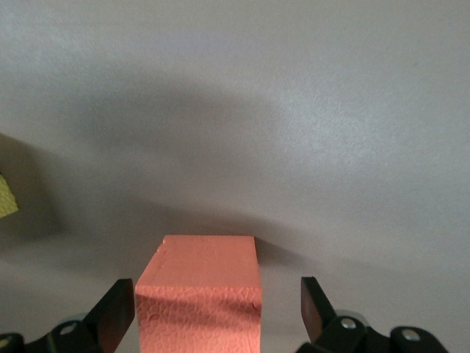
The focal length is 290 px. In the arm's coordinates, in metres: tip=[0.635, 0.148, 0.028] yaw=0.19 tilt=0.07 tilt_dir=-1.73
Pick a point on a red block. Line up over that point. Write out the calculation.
Red block: at (202, 287)
Spot straight below the gripper: (218, 281)
Gap right in the image ≈ -0.004 m
Gap up in the image ≈ 0.015 m (as if seen from straight overhead; perspective puts the point's pixel below the landing spot)
Image right, in the arm's axes = (cos(yaw), sin(yaw)) = (cos(0.19), sin(0.19)) = (0.982, 0.189)
Image up, in the arm's axes = (-sin(yaw), cos(yaw)) = (-0.189, 0.982)
Move = gap right * image right + gap up * image up = -0.004 * (0.982, 0.189) + 0.015 * (-0.189, 0.982) = (-0.007, 0.014) m
New position = tip + move = (0.635, 0.148) + (-0.007, 0.014) = (0.628, 0.162) m
Distance to move = sqrt((-0.007)^2 + 0.014^2) = 0.016 m
Lined up before moving (within 0.02 m)? 0.016 < 0.02, so yes
